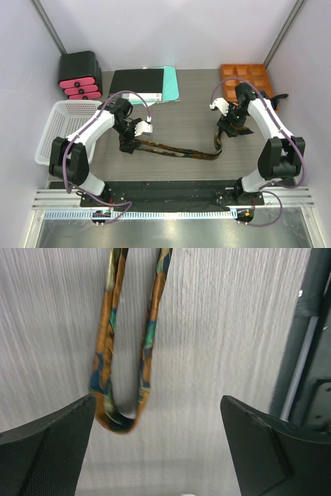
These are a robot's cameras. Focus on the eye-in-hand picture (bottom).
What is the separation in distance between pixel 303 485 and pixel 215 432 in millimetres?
202

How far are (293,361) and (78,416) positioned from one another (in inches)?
9.25

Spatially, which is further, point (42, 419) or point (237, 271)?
point (237, 271)

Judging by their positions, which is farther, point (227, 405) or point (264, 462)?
point (227, 405)

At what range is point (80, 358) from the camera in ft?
0.675

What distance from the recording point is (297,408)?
264 mm

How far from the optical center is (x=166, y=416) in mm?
246

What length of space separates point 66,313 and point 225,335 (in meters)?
0.155

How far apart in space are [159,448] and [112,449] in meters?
0.058

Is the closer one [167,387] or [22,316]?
[22,316]

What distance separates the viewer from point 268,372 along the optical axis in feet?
0.783

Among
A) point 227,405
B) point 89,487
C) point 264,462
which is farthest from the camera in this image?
point 89,487

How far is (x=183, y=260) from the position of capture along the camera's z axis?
18.2cm

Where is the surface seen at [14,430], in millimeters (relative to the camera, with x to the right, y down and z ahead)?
(-62, 24, 84)

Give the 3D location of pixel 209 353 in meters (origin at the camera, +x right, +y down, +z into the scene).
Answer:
(0.046, -0.020, 0.220)

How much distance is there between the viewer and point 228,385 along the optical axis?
23.9 cm

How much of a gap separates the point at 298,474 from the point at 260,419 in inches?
1.25

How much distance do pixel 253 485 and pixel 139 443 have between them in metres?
0.178

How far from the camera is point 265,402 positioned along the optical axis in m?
0.255

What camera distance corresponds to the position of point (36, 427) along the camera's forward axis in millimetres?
86

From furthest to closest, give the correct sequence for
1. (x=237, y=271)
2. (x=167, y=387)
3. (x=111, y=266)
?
(x=167, y=387), (x=237, y=271), (x=111, y=266)

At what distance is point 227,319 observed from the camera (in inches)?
8.18

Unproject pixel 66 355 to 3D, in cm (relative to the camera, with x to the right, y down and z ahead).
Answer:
(-9.7, -1.6, 20.3)
